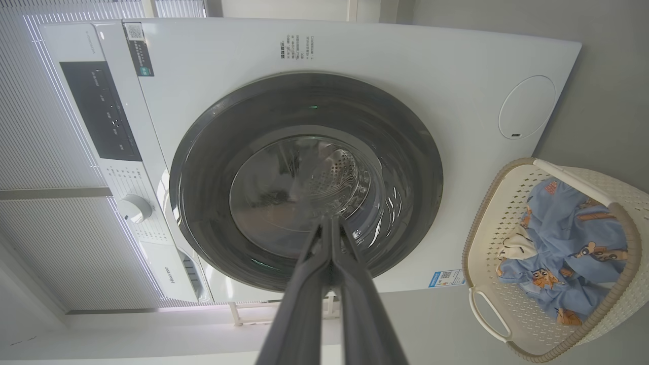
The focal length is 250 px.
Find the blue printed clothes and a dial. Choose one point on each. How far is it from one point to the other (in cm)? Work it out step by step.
Blue printed clothes: pixel (572, 244), depth ~ 32.9 cm
Dial: pixel (134, 208), depth ~ 45.6 cm
Offset in the image plane ~ 69.2 cm
Depth offset = 45.6 - 32.9 = 12.7 cm
Distance = sqrt(offset in the image plane**2 + depth offset**2) = sqrt(69.2**2 + 12.7**2) = 70.4 cm
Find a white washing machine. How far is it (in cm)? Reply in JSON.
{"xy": [456, 65], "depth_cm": 38.0}
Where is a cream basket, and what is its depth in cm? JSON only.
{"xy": [487, 244], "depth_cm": 50.7}
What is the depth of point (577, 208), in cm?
36.0
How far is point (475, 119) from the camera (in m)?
0.431
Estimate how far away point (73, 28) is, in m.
0.313
